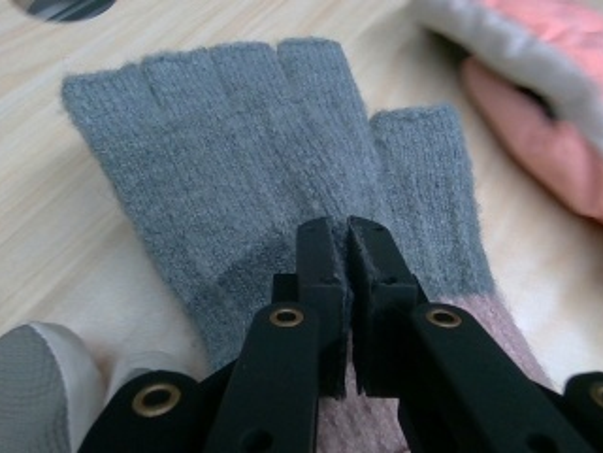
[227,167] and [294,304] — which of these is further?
[227,167]

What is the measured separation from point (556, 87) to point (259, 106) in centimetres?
11.8

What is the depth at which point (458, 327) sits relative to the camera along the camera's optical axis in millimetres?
69

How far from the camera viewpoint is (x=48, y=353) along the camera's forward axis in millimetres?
105

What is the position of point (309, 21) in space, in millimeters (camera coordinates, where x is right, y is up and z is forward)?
(5, 108, 214)

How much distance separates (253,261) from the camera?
0.394 ft

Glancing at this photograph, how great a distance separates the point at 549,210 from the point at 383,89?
0.097 m

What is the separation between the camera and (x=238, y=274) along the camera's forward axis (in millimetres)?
119

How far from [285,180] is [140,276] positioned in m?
0.064

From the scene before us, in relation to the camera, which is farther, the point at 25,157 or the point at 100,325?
the point at 25,157

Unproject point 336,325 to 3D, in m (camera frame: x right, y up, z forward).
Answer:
(0.007, -0.019, 0.080)

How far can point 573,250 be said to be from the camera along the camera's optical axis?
7.13 inches

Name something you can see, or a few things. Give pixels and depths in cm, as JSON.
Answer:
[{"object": "grey glove", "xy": [234, 180], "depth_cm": 12.4}]

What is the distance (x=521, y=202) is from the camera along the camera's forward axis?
0.614ft

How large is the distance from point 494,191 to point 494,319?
0.070 meters

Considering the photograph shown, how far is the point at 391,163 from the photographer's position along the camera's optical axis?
14.6cm

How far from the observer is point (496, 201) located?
0.609ft

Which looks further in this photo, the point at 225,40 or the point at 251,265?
the point at 225,40
